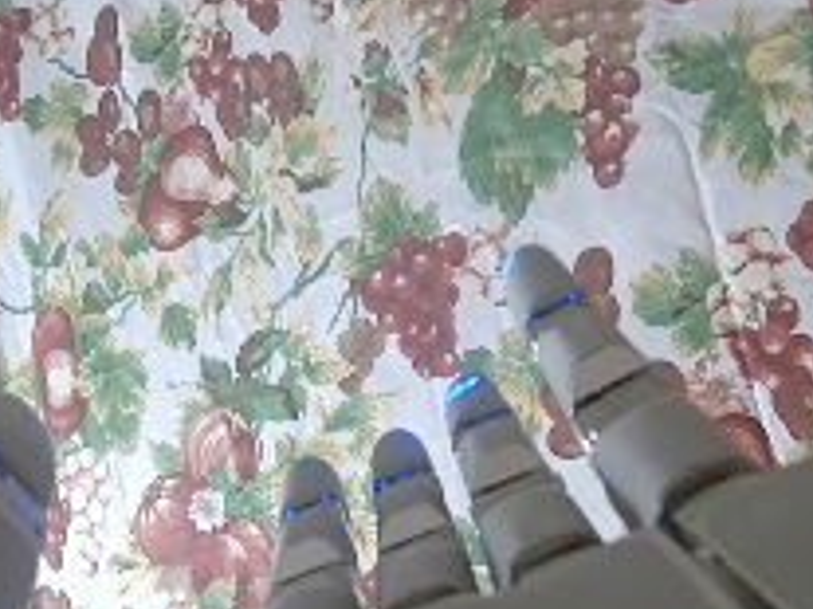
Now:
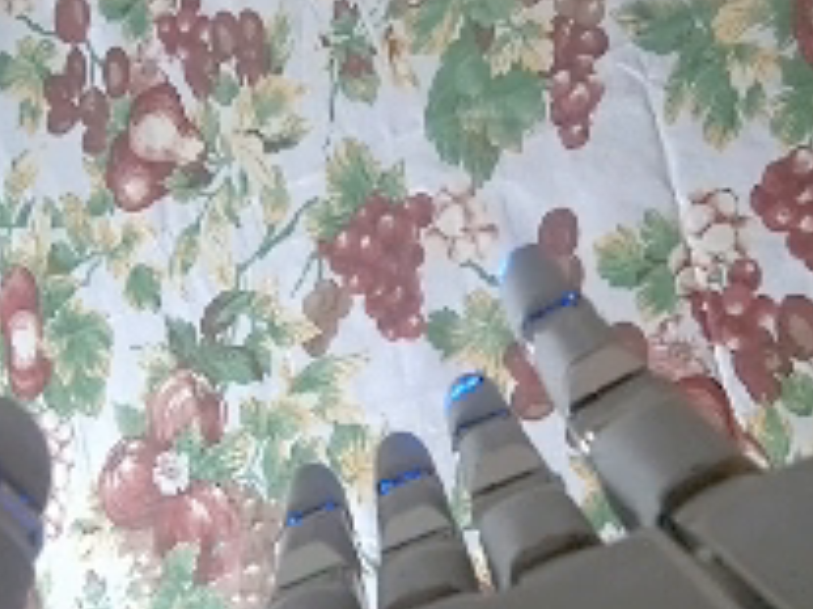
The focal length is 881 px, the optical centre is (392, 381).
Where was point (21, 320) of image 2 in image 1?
[56, 359]
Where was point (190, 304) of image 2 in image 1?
[224, 343]
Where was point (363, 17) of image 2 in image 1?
[394, 58]
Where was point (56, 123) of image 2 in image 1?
[90, 164]
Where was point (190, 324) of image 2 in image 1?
[225, 362]
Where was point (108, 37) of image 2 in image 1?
[140, 79]
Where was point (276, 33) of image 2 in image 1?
[308, 74]
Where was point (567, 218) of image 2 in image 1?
[602, 256]
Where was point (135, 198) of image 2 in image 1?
[169, 238]
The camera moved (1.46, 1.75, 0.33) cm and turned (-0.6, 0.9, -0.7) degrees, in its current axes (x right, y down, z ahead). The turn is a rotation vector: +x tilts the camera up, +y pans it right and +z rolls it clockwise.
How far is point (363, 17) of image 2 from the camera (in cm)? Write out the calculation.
In image 1: (394, 58)
Lens distortion: small, but non-square pixels can throw off triangulation
Estimated depth ≈ 58.1 cm
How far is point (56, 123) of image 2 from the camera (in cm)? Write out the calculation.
In image 1: (90, 164)
Lens distortion: small, but non-square pixels can throw off triangulation
Estimated depth ≈ 67.9 cm
